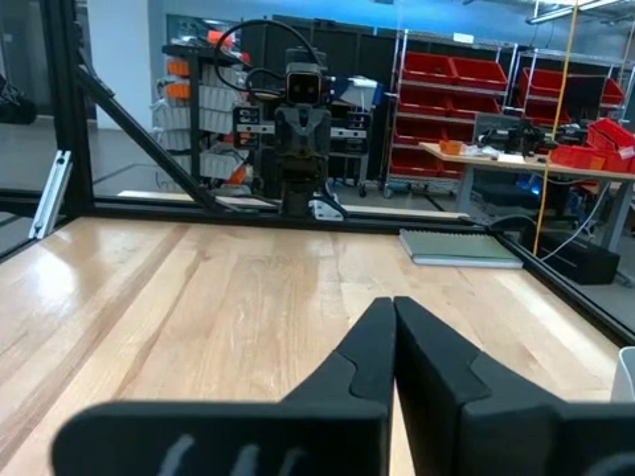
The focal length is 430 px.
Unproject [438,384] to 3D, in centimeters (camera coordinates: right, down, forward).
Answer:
(1.9, 2.2, 6.4)

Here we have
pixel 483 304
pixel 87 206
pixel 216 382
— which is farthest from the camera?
pixel 87 206

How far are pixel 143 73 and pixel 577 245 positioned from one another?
430.7 cm

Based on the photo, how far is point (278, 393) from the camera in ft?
1.141

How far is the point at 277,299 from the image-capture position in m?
0.499

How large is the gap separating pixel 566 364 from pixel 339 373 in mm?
431

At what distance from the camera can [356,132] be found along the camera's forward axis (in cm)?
60.7

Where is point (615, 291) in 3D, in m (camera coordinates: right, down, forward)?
(1.857, 0.334, 2.519)

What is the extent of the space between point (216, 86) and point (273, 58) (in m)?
0.897

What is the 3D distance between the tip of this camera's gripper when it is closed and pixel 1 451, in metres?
0.305

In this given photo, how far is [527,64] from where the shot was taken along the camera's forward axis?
4.158m

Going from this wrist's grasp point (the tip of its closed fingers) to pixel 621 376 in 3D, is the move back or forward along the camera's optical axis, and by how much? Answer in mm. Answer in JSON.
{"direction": "forward", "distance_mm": 172}

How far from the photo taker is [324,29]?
154.68 inches

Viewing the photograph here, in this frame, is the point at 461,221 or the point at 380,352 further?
the point at 461,221

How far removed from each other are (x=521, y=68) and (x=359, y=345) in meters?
4.869

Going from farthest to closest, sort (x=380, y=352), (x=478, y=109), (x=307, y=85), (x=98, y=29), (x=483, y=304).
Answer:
(x=98, y=29)
(x=478, y=109)
(x=307, y=85)
(x=483, y=304)
(x=380, y=352)

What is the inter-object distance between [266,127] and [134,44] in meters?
4.630

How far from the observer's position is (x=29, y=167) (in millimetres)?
3432

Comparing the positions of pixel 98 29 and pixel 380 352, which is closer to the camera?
pixel 380 352

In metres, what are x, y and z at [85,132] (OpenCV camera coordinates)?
(-0.364, -0.166, 0.700)

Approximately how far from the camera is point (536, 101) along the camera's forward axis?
3.975 m

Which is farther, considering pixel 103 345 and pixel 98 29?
pixel 98 29

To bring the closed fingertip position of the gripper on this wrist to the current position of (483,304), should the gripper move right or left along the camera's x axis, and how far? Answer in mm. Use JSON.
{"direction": "right", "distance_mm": 188}

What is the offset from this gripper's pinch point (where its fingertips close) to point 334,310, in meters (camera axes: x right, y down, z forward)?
(0.001, 0.062, 0.375)

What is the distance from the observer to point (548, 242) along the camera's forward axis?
2.913 meters

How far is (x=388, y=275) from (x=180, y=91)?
235.6 centimetres

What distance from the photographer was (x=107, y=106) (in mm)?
680
